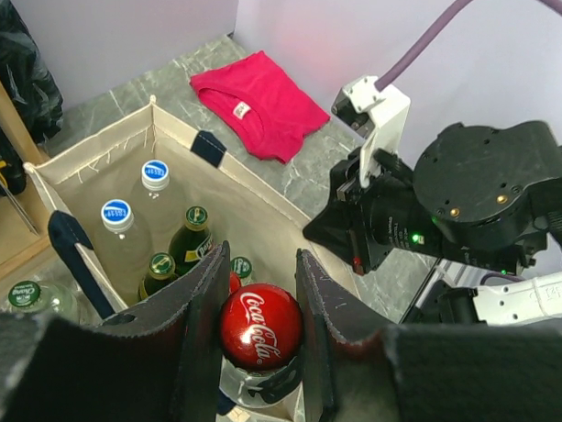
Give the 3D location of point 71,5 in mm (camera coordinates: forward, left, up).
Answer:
(538, 317, 310)

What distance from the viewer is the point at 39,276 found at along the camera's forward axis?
520mm

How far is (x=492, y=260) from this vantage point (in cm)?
23.9

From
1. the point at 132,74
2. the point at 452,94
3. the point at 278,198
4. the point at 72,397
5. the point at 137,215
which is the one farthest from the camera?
the point at 132,74

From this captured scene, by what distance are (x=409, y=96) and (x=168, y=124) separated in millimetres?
506

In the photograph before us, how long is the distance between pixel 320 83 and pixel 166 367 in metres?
0.838

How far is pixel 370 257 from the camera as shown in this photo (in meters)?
0.302

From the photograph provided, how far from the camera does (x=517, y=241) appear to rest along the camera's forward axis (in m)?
0.216

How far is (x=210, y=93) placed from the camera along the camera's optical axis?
0.751m

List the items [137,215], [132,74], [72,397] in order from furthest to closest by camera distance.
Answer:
[132,74] > [137,215] > [72,397]

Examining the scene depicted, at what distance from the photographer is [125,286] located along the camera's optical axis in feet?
1.484

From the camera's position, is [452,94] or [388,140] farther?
[452,94]

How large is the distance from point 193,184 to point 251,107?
0.347 metres

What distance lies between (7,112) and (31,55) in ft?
0.355

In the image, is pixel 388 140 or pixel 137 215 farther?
pixel 137 215

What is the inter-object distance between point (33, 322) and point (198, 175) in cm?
41.3

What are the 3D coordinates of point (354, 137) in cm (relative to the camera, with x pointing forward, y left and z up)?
(82.2, -16.8, 16.9)

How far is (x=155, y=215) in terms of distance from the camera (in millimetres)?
454

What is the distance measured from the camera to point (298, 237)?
40.3 centimetres

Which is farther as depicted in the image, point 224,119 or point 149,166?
point 224,119

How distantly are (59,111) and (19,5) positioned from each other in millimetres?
141

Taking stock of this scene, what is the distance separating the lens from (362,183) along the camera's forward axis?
10.86 inches

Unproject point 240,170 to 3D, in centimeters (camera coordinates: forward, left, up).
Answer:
(38.8, 4.4, 4.4)
